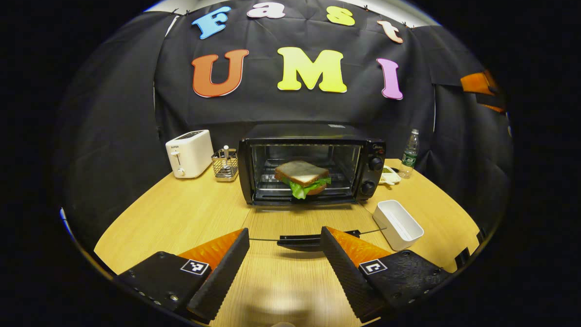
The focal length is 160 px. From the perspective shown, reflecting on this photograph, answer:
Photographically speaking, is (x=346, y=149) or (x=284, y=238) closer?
(x=284, y=238)

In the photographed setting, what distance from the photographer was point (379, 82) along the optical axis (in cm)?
59.7

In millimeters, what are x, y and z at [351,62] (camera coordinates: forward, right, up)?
(571, 306, 563)

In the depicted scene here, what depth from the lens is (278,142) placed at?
300 mm

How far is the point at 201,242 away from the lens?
24.1 cm

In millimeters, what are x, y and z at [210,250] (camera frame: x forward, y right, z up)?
(88, -59, -75)

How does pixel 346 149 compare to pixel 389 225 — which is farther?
pixel 346 149

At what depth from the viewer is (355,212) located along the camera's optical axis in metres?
0.35

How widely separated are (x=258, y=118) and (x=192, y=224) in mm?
536

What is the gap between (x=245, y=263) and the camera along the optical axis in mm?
215

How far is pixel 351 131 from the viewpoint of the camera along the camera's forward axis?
0.39 meters

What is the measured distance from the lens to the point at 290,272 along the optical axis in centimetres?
20.1

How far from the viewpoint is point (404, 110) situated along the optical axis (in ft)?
2.12

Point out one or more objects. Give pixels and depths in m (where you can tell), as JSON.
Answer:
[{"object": "white tray", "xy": [398, 224]}, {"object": "water bottle", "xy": [409, 153]}, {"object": "wire holder", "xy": [225, 163]}, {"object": "white toaster", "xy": [189, 152], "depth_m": 0.436}, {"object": "sandwich", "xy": [301, 178], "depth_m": 0.343}, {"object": "black electric oven", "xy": [312, 141], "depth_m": 0.301}]

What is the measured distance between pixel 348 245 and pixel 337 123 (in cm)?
65.9

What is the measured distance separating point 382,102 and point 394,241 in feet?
2.35

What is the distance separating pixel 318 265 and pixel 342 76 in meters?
0.79

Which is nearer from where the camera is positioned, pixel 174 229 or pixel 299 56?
pixel 174 229
